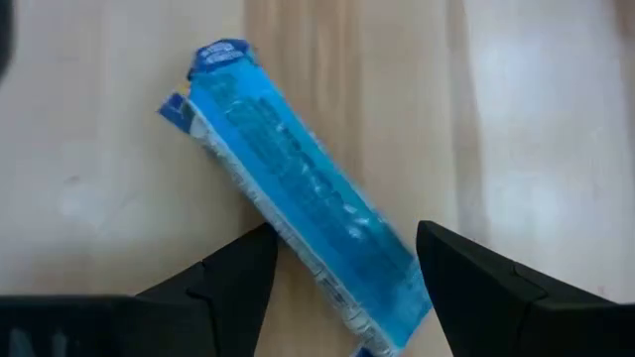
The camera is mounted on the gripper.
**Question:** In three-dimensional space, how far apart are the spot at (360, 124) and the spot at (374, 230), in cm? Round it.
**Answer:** 4 centimeters

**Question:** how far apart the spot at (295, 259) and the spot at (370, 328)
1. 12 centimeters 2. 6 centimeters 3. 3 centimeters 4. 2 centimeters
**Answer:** 3

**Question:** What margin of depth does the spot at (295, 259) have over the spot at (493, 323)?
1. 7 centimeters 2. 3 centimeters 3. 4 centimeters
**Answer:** 3

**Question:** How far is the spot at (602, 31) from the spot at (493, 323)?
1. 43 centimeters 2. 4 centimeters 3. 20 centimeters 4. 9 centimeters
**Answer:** 3

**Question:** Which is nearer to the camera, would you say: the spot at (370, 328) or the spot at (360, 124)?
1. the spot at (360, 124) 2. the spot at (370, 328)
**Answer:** 2

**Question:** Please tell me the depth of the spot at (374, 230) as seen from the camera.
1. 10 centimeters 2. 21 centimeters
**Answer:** 1

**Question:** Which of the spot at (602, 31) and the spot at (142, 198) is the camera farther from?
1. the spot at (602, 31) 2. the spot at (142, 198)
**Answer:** 1

